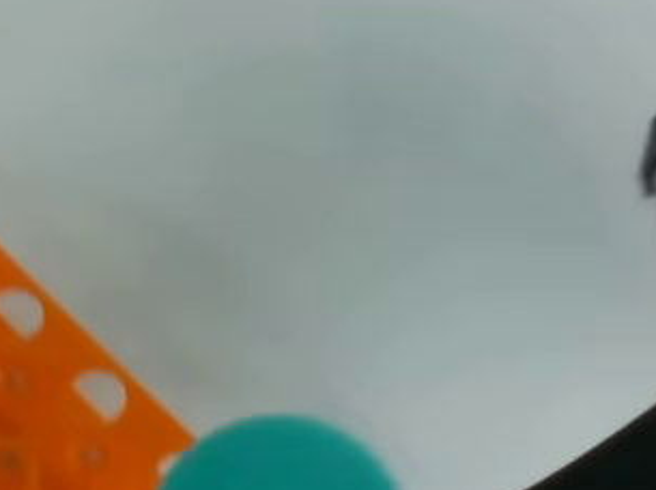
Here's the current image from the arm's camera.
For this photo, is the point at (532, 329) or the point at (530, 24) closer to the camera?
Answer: The point at (532, 329)
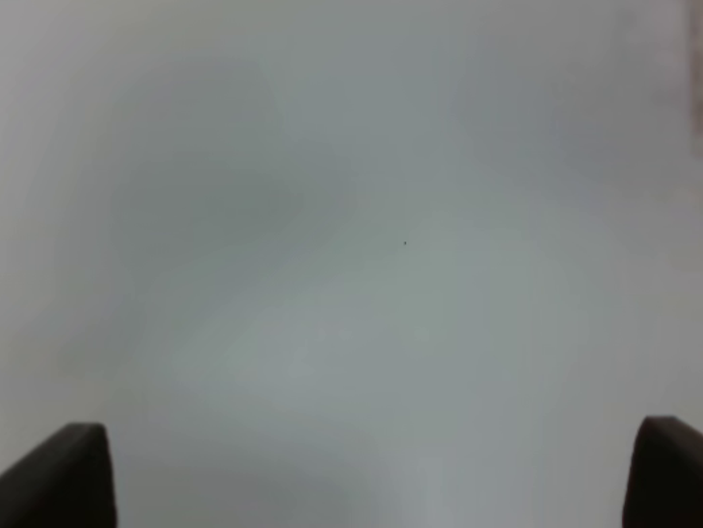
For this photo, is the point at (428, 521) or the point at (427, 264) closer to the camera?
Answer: The point at (428, 521)
